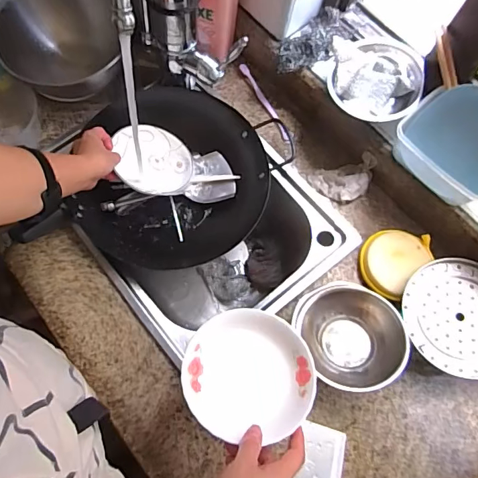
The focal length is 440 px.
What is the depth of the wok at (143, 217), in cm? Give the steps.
Opposite edges: (13, 228), (255, 228)
Real size ≈ 42.6 cm
Apparent size = 255 - 13 = 242 px
Distance = focal length * real size / apparent size = 440 * 42.6 / 242 = 77.5 cm
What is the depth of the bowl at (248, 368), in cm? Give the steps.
Opposite edges: (238, 308), (237, 445)
Real size ≈ 16.4 cm
Apparent size = sqrt((238 - 237)^2 + (445 - 308)^2) = 137 px
Distance = focal length * real size / apparent size = 440 * 16.4 / 137 = 52.7 cm
